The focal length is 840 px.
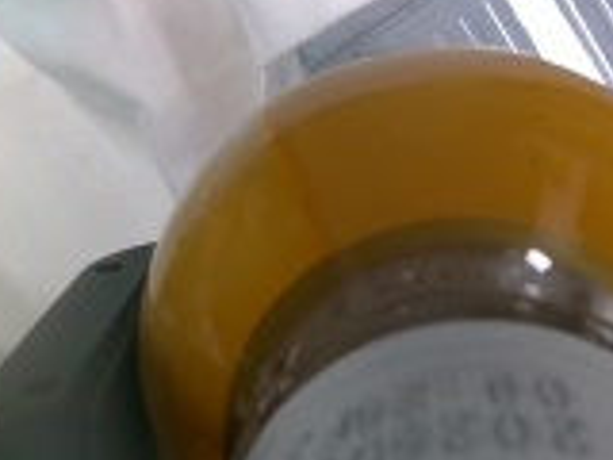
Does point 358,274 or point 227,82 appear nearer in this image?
point 358,274

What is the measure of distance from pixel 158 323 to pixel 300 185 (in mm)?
21

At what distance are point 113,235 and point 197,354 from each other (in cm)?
23.8

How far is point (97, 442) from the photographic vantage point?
78 mm

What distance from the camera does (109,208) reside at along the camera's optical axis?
1.016 feet

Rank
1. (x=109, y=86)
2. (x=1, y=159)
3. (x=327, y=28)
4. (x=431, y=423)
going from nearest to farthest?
(x=431, y=423)
(x=327, y=28)
(x=109, y=86)
(x=1, y=159)

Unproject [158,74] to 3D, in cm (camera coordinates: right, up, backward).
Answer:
(-3.9, 4.1, -22.4)

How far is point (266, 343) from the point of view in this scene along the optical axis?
0.251 ft

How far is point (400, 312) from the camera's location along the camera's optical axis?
0.228ft

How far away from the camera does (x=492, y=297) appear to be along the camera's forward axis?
0.07 meters

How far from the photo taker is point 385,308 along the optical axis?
71mm

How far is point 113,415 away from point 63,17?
6.87 inches

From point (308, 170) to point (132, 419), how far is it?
3.2cm

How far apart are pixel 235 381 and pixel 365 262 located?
1.7cm

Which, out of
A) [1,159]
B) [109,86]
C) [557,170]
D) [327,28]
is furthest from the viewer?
[1,159]

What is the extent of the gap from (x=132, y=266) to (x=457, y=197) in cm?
4.8

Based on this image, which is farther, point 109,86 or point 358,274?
point 109,86

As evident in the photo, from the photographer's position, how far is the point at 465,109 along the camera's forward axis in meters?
0.08

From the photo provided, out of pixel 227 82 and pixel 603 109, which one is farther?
pixel 227 82

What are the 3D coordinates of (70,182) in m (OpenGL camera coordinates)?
(-0.085, 0.017, -0.309)

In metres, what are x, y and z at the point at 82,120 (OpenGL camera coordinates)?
(-0.080, 0.039, -0.304)

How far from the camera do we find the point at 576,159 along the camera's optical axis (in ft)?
0.25

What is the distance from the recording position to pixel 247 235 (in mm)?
79
